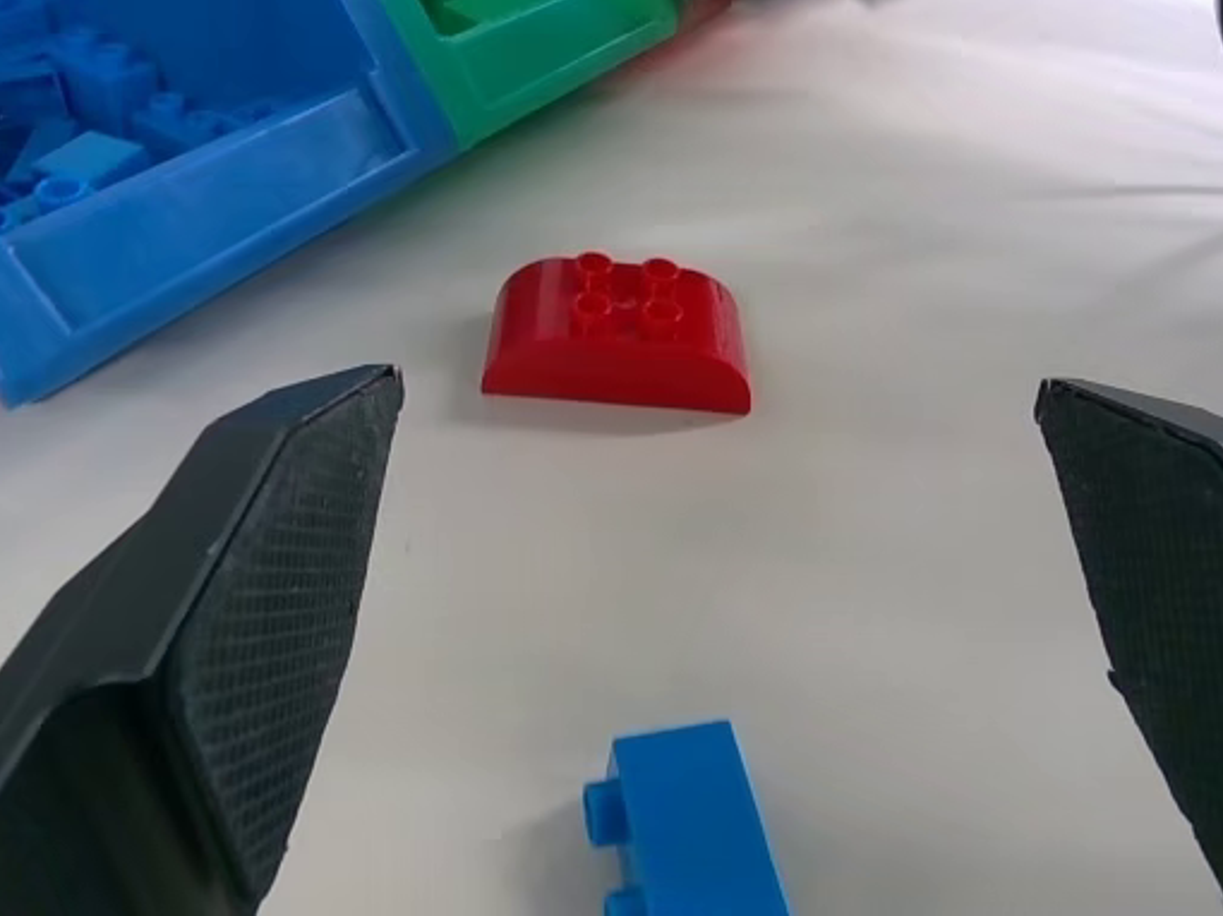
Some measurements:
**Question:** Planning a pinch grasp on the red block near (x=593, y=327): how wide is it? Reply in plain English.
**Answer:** Approximately 3.4 cm.

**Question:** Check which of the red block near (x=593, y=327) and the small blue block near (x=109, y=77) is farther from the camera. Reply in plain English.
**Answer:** The small blue block, it's more distant.

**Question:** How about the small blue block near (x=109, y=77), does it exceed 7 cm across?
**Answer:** No.

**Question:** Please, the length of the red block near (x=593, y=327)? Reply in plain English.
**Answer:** It's 5.7 cm long.

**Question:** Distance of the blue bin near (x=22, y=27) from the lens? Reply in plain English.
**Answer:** That's 26.9 cm.

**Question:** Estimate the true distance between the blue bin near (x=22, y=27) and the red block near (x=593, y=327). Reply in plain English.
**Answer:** I'd say 20.0 cm.

